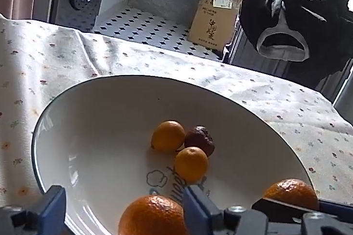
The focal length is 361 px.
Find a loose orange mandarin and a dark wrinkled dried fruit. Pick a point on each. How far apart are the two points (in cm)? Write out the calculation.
Loose orange mandarin: at (155, 229), depth ≈ 18.5 cm
Dark wrinkled dried fruit: at (201, 139), depth ≈ 28.2 cm
Gap across the image ≈ 6.0 cm
Depth gap = 28.2 - 18.5 = 9.7 cm
Total distance = sqrt(gap across the image^2 + depth gap^2) = sqrt(6.0^2 + 9.7^2) = 11.4 cm
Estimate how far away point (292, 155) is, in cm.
27.4
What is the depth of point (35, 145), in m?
0.21
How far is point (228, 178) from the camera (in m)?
0.28
